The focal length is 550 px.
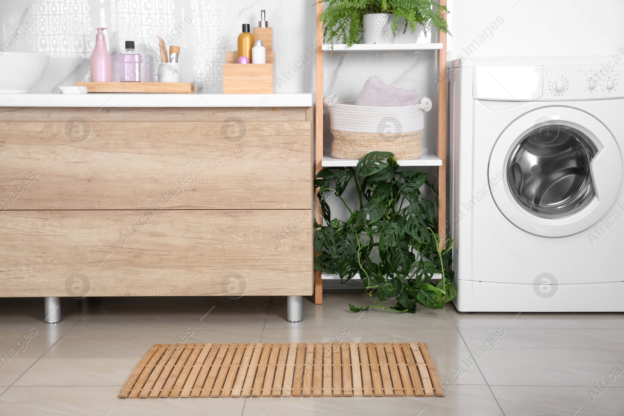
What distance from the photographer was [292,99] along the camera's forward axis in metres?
1.67

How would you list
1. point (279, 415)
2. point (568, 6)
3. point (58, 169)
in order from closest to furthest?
1. point (279, 415)
2. point (58, 169)
3. point (568, 6)

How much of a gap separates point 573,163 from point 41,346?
182cm

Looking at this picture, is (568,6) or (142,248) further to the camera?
(568,6)

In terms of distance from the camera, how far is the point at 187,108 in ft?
5.55

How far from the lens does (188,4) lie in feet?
7.18

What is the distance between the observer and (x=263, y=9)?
2150 mm

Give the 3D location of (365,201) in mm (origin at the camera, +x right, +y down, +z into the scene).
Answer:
(217, -25, 2217)

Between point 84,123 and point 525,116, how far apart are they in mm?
1411

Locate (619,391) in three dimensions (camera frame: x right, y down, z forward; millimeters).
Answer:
(759, 453, 1352)

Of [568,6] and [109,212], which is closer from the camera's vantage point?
[109,212]

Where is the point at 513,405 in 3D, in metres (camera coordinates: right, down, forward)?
(0.47, 0.46, 1.28)

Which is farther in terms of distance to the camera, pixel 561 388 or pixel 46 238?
pixel 46 238

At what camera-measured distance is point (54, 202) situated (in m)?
1.70

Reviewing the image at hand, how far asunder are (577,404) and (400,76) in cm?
138

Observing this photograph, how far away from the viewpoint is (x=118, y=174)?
1688mm

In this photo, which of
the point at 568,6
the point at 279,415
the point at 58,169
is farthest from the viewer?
the point at 568,6

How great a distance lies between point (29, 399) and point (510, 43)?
2.04 metres

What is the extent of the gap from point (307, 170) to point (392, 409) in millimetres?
747

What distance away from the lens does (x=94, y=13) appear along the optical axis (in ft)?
7.21

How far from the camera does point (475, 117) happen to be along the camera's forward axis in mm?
1844

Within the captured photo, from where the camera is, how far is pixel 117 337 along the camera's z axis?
69.2 inches

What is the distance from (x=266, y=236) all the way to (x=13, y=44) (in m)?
1.41
